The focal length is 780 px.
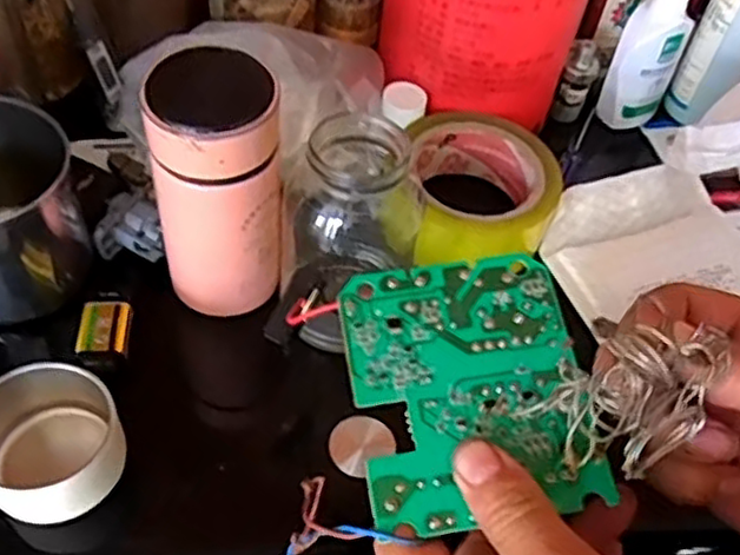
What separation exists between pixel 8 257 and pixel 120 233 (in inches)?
2.63

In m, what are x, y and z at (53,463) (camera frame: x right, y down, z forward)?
(-0.160, 0.094, 0.389)

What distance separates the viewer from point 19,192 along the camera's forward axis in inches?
17.54

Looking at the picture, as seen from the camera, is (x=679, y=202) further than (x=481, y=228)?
Yes

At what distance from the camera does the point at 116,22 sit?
19.85 inches

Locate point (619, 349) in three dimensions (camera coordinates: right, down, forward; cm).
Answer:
(7.6, 2.2, 24.0)

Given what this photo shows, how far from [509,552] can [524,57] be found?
1.099 ft

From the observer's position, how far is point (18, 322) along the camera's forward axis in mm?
431

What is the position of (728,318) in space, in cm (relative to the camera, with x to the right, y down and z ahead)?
(12.3, 1.4, 27.0)

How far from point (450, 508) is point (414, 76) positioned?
325mm

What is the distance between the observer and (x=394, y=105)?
0.500 metres

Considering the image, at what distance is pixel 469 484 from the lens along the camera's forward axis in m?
0.255

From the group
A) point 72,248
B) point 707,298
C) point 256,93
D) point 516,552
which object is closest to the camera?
point 516,552

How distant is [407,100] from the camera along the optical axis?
0.503 meters

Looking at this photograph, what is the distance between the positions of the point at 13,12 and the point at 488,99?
0.289m

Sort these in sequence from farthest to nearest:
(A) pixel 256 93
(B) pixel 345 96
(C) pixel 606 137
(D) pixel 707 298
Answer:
(C) pixel 606 137 → (B) pixel 345 96 → (A) pixel 256 93 → (D) pixel 707 298

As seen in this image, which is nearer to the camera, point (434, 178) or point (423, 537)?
point (423, 537)

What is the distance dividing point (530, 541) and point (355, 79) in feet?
1.125

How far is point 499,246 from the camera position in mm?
457

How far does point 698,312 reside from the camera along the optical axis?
0.272m

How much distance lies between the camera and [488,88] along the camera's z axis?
1.635 feet

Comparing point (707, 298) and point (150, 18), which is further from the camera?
point (150, 18)

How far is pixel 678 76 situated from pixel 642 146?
54 millimetres
